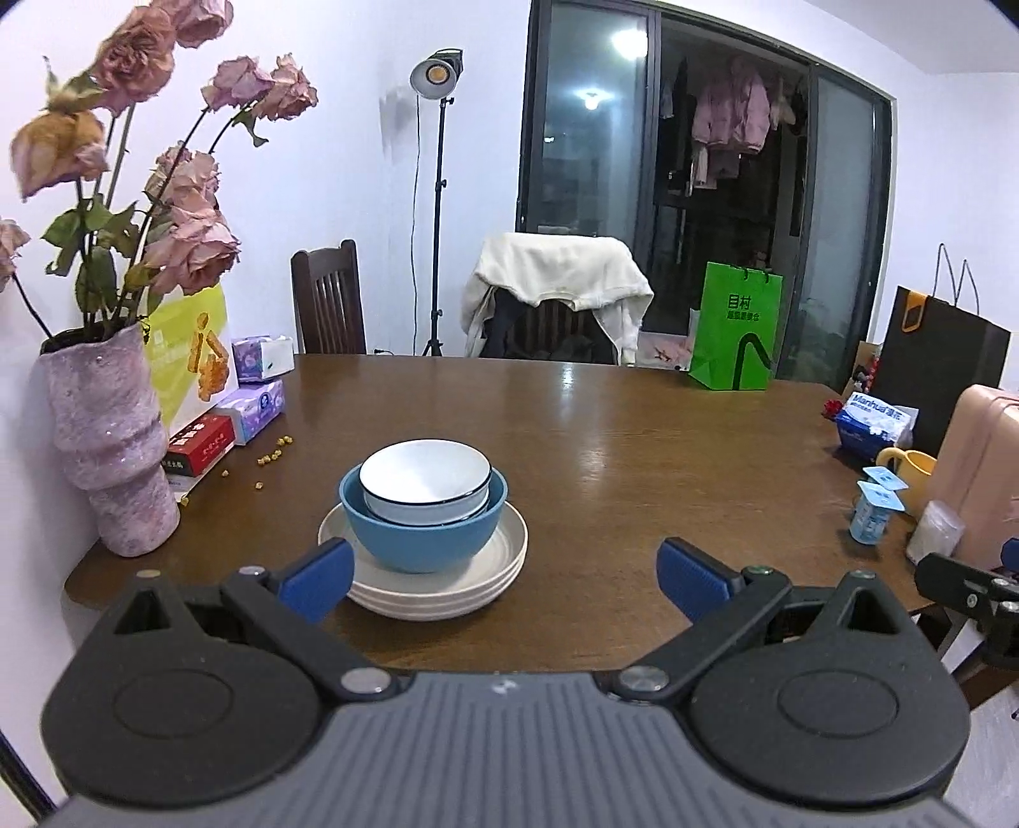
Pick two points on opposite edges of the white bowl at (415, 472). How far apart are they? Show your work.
True size: about 11.3 cm
Opposite edges: (360, 475), (490, 475)
Size in pixels = 490 - 360 = 130 px
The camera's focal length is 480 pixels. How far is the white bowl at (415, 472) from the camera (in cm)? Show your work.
Depth = focal length * true size / size in pixels = 480 * 11.3 / 130 = 41.7 cm
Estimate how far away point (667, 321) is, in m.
4.026
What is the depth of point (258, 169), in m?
0.734
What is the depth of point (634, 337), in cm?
174.9
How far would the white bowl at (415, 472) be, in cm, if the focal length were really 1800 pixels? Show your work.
Depth = focal length * true size / size in pixels = 1800 * 11.3 / 130 = 156.5 cm
